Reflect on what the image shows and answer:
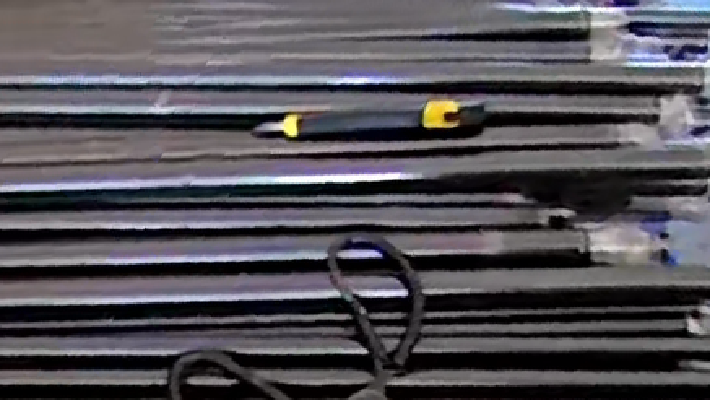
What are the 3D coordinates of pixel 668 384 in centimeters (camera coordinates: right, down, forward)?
(19.6, 11.5, 63.5)

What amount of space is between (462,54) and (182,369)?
12.67 inches

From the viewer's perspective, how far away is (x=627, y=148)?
2.374 feet

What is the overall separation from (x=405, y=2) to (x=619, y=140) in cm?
23.6

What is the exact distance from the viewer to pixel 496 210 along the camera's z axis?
70.6 centimetres

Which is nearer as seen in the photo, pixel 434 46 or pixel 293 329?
pixel 293 329

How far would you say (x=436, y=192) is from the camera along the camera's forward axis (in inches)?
27.80

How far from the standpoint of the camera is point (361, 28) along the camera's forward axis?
2.647 ft

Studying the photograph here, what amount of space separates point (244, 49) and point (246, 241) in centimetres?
17.2

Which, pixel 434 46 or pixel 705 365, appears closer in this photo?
pixel 705 365

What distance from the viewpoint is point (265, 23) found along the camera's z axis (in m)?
0.816

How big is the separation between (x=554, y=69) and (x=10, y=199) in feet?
1.296

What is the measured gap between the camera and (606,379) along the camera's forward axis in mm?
636

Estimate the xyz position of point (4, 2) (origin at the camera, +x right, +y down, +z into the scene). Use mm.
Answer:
(-277, -156, 837)

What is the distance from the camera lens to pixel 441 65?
0.769 meters

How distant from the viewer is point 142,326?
64.2cm

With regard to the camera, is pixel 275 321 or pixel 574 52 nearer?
pixel 275 321

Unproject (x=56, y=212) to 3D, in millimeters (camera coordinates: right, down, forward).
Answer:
(-196, 8, 692)

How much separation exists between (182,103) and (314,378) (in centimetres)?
22.7

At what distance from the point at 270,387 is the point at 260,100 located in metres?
0.222

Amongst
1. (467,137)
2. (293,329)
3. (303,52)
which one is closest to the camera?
(293,329)

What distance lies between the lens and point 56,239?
682 mm

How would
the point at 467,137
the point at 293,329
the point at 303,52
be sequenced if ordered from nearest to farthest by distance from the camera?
the point at 293,329 < the point at 467,137 < the point at 303,52
